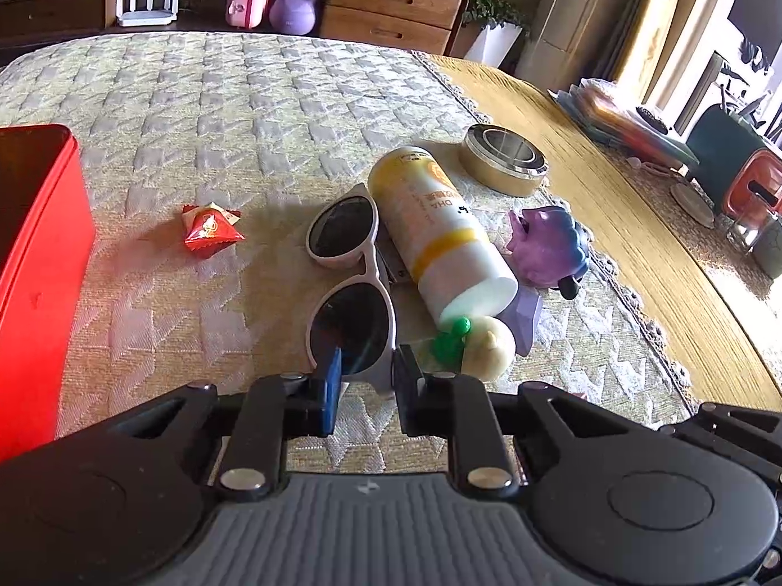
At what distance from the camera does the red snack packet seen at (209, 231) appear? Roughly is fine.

about 19cm

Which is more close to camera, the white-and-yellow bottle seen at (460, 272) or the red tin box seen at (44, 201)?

the red tin box

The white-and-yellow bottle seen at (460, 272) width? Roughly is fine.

about 4cm

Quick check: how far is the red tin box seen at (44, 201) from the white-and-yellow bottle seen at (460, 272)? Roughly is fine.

about 18cm

